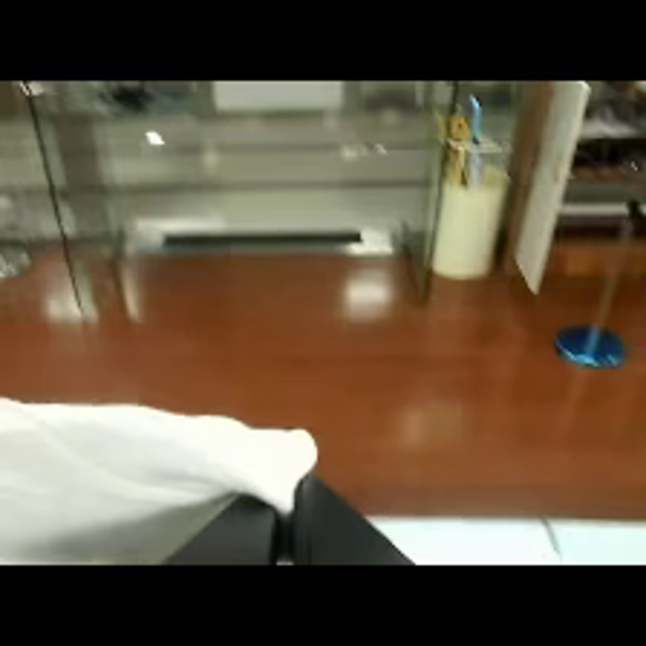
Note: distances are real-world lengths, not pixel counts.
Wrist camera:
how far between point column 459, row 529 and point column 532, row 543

around 0.085m

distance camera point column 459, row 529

around 0.823m

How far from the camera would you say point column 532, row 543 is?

around 0.803m

